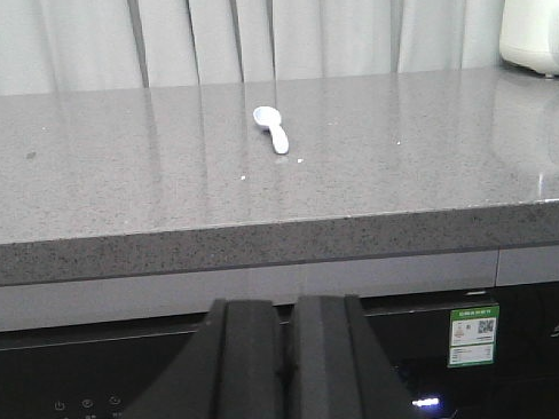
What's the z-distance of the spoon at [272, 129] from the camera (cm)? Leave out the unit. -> 67.9
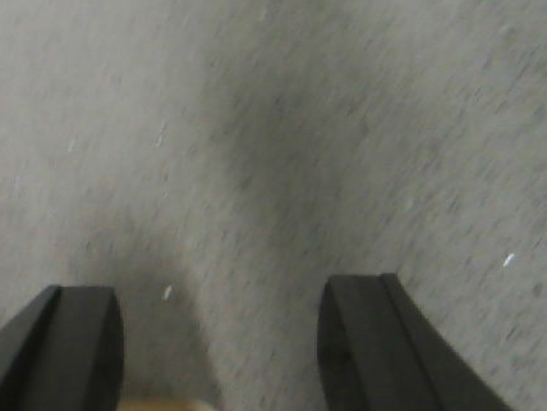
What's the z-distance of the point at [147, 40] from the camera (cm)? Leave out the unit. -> 44.0
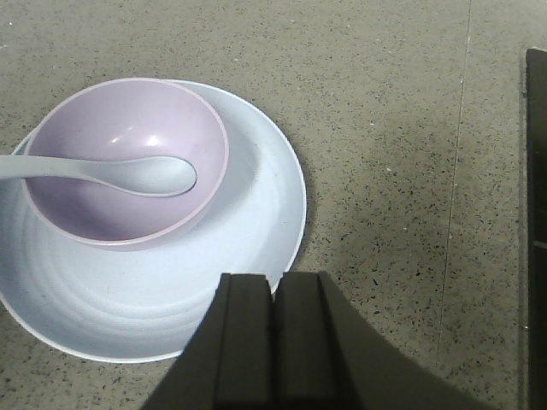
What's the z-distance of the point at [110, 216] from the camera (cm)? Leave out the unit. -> 30.7
